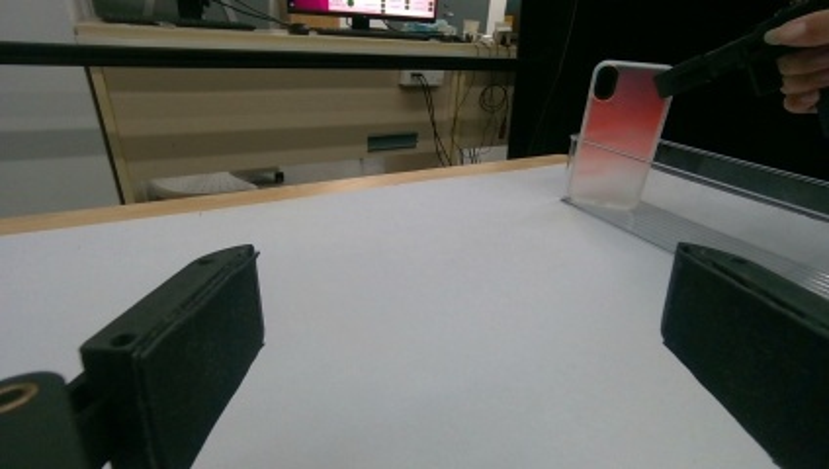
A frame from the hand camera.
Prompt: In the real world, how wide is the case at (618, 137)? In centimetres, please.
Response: The case at (618, 137) measures 7.2 cm across.

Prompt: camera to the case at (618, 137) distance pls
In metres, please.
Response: Relative to the camera, the case at (618, 137) sits at a depth of 0.424 m.

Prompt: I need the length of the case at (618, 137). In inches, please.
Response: In the real world, the longest dimension of the case at (618, 137) is about 5.5 in.

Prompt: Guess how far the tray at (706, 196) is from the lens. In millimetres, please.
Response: Looking through the camera, the tray at (706, 196) is about 405 mm away.

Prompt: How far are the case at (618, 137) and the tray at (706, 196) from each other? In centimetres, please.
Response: The actual distance between the case at (618, 137) and the tray at (706, 196) is close to 9.9 cm.

